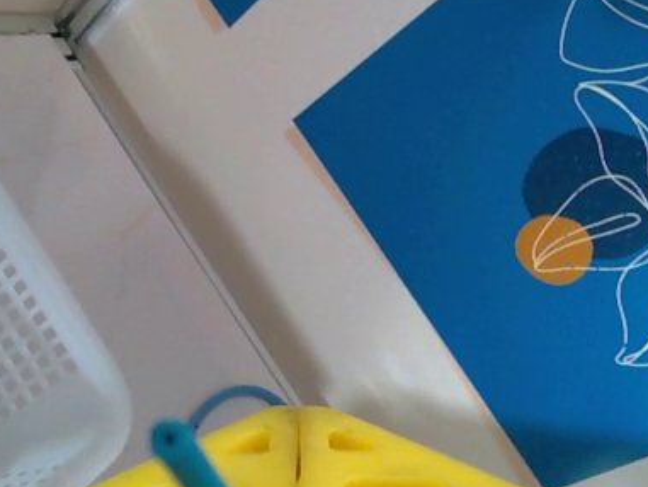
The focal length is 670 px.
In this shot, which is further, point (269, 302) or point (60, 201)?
point (269, 302)

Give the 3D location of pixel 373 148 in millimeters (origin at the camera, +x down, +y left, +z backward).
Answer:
(-87, -45, -614)

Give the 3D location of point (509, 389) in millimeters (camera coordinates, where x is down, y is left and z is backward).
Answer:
(131, -168, -628)

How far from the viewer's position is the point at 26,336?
37.0cm

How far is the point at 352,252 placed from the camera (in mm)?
653

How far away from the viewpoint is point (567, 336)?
59.3cm

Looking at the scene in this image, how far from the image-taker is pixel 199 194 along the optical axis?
27.70 inches

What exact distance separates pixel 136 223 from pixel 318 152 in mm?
182

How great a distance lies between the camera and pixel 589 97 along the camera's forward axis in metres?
0.532

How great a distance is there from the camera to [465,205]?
59.6 centimetres

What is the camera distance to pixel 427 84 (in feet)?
1.898

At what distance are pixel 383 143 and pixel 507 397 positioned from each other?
0.258 metres

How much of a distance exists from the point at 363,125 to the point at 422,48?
0.087m

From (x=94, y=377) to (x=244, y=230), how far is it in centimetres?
34.6

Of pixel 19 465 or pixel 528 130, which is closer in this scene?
pixel 19 465

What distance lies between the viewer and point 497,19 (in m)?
0.541

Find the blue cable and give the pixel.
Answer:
(199, 462)

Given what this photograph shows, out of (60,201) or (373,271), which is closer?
(60,201)
